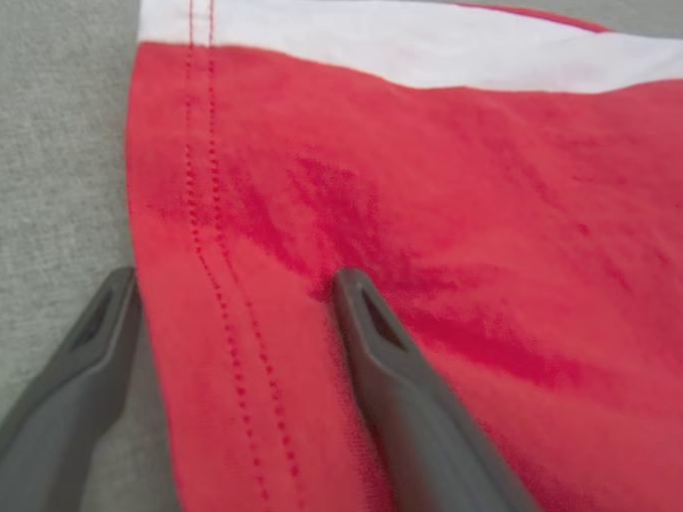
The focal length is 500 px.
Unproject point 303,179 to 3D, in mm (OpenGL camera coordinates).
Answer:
(-9, 17, -110)

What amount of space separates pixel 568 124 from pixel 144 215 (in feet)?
0.409

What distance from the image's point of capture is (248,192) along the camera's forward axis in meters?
0.111

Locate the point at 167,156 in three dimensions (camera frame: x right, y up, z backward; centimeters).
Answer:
(-4.1, 2.4, -11.1)

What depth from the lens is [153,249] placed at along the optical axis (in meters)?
0.100

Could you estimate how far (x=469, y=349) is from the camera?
0.348ft

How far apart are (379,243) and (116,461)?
68mm

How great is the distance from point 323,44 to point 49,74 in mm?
81

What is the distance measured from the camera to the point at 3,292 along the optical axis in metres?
0.090

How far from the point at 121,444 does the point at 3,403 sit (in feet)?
0.079

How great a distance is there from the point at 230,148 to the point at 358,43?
6.6cm

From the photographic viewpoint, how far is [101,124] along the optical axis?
0.401ft

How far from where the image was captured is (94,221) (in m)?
0.105

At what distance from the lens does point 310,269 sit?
0.109m

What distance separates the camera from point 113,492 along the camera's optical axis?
0.077 metres

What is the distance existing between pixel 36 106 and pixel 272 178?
7.0 centimetres

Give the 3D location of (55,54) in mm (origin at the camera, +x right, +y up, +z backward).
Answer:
(-84, 60, -133)

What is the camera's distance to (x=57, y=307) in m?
0.092
